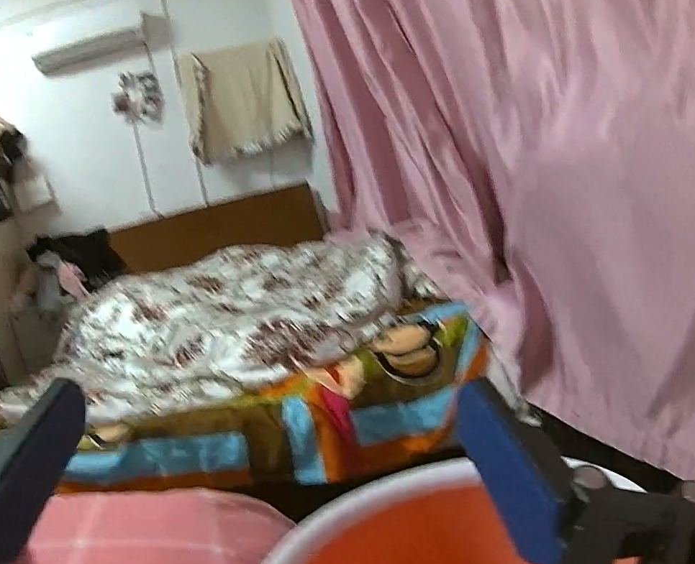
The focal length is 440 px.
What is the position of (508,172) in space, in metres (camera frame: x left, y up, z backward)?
(-0.318, 0.205, -0.800)

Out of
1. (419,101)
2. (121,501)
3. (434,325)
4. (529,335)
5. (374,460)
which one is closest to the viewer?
(121,501)

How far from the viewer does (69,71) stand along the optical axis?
2267mm

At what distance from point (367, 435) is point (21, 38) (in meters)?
3.32

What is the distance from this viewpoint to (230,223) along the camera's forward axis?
102.92 inches

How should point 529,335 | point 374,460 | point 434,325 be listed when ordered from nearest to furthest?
point 529,335
point 374,460
point 434,325

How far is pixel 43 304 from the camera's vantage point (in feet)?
6.26

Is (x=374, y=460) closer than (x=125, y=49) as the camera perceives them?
Yes

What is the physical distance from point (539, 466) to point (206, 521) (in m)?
0.33

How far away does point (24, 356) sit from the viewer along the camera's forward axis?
6.135 ft

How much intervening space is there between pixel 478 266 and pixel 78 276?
200.4cm

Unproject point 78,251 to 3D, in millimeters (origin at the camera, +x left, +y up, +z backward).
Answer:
(1537, 169, -2205)

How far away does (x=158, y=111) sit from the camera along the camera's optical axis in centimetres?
249.2

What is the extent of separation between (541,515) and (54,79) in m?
3.23

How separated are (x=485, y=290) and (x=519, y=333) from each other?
0.47m

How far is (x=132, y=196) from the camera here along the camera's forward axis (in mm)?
2486

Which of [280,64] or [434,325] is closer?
[434,325]

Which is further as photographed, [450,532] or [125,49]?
[125,49]

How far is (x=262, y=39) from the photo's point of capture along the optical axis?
8.582 ft

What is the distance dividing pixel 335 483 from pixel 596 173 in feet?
1.96

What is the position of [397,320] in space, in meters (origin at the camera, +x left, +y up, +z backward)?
(-0.121, -0.091, -1.054)

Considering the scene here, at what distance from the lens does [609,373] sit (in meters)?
0.48

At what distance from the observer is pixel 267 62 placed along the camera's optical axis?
2.59 metres
